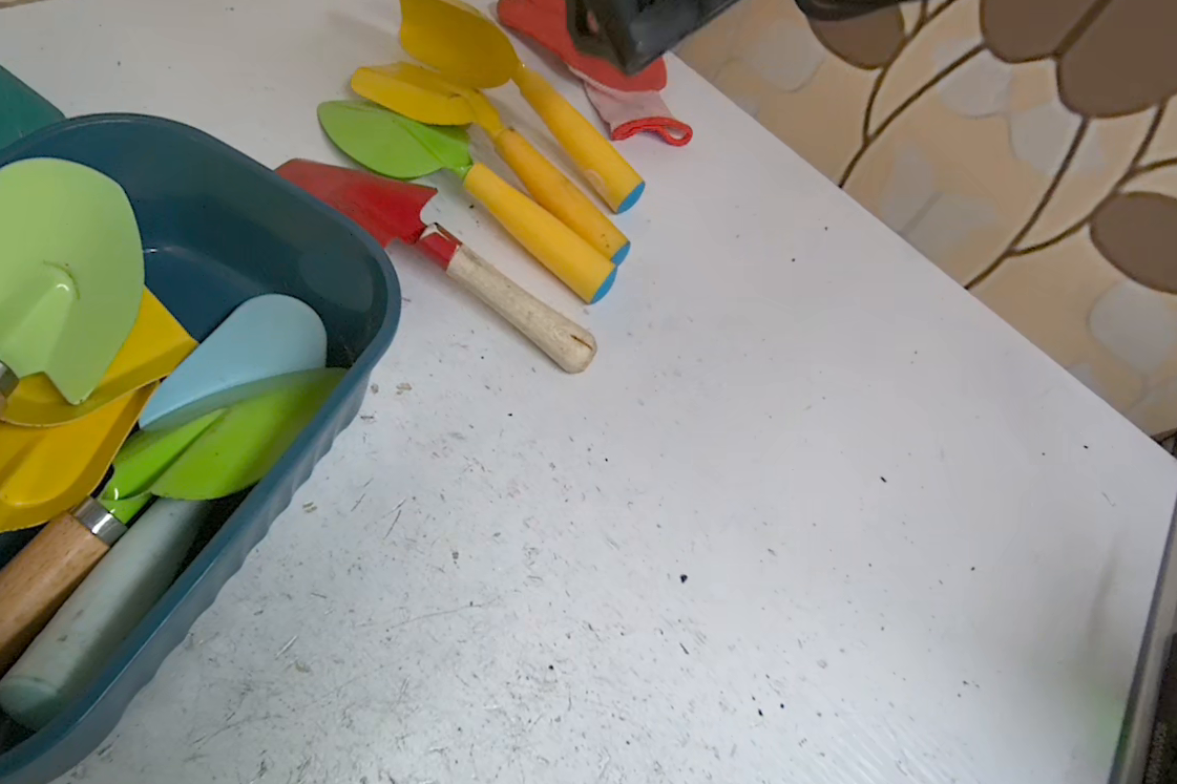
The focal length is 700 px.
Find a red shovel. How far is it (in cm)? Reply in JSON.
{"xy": [389, 205], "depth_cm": 38.2}
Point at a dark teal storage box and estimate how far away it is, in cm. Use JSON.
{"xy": [290, 249], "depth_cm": 32.5}
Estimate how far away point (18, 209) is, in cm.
26.7
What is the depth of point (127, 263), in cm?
31.1
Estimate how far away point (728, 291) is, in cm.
46.4
